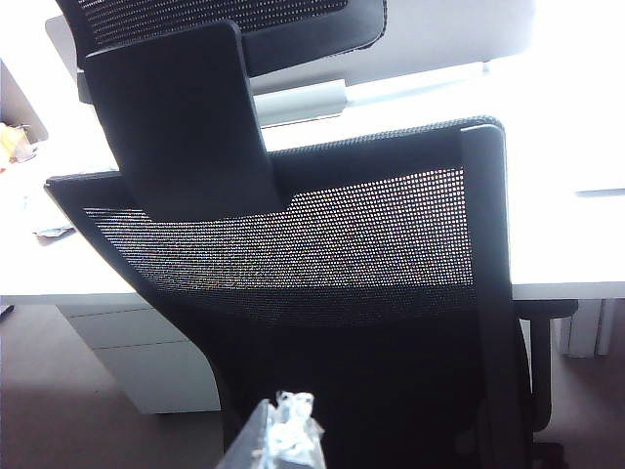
The spot at 73,106 lies at roughly 57.8 inches from the camera.
Straight-line distance, the spot at 141,63 to the spot at 188,183: 3.6 inches.
Of the two, the spot at 489,88 and the spot at 141,63, the one nearest the camera is the spot at 141,63.
The image puts the spot at 435,261 at a depth of 16.7 inches.
Taking depth into account, the spot at 73,106 and the spot at 489,88 are 50.4 inches apart.
Relative to the camera, the spot at 155,405 sits at a depth of 55.6 inches.
The z-distance from the camera to the spot at 188,183 is 14.0 inches.
